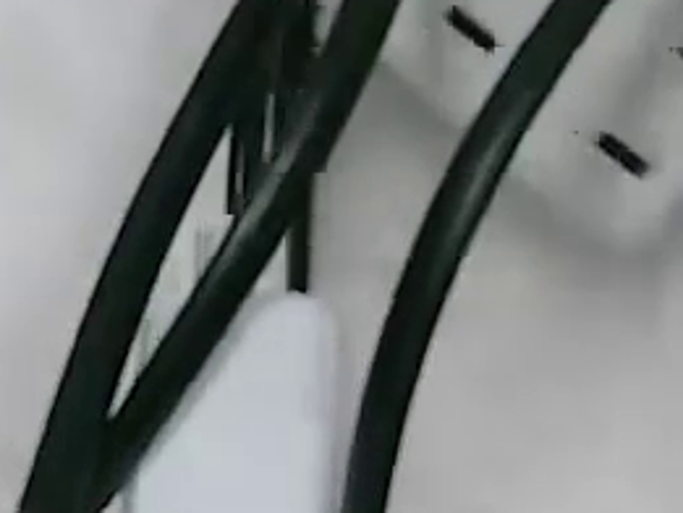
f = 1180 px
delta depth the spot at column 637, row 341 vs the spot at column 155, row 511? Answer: around 5.8 centimetres
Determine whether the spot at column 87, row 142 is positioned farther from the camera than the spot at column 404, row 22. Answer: yes
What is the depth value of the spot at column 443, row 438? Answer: around 16.7 centimetres
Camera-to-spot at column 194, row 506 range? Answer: around 10.4 centimetres
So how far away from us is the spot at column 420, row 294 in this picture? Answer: around 10.0 centimetres
